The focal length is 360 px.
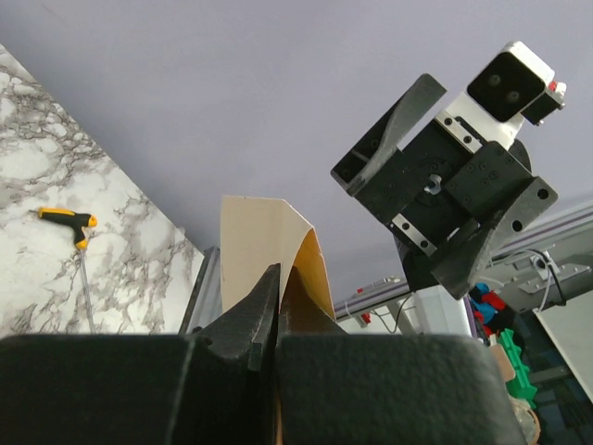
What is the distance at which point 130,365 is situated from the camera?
0.106 ft

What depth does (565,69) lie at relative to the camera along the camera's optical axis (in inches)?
22.33

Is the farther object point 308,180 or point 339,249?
point 339,249

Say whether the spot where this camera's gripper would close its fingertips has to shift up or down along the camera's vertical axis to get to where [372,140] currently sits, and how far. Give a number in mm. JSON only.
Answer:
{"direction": "up", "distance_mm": 82}

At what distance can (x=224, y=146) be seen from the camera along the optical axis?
66.2 centimetres

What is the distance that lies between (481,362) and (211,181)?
2.304 ft

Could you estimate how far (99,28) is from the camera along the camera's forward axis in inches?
21.63

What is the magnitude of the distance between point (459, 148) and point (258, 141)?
436 millimetres

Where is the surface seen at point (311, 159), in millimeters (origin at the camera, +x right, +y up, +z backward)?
(22, 124, -675)

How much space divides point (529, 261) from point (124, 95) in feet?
2.74

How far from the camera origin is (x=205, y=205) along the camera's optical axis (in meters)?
0.74

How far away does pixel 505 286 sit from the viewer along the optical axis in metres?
0.80

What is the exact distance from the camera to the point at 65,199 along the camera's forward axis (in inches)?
20.32

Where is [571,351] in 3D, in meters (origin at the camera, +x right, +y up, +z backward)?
(1.847, -0.849, -2.442)

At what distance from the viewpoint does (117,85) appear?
597mm

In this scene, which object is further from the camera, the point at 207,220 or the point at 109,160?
the point at 207,220

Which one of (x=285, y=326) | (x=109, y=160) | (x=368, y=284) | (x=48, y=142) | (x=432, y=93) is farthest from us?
(x=368, y=284)

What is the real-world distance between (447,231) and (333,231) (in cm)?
49.1

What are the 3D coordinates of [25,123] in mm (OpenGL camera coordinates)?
(-388, 146, -508)

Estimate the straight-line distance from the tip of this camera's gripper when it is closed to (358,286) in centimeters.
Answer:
75.3

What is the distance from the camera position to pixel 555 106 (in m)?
0.25

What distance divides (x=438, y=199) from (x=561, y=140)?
1.706ft

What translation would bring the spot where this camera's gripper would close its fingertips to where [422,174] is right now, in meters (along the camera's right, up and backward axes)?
(0.100, 0.059, -0.128)

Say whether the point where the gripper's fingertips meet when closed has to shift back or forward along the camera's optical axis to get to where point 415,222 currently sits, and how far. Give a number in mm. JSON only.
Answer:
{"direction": "forward", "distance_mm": 139}

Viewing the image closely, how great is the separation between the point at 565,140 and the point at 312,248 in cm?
70.8

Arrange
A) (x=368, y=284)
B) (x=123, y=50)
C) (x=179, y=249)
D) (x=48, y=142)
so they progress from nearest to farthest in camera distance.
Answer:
(x=48, y=142) → (x=123, y=50) → (x=179, y=249) → (x=368, y=284)

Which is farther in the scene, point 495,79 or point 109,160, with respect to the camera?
point 109,160
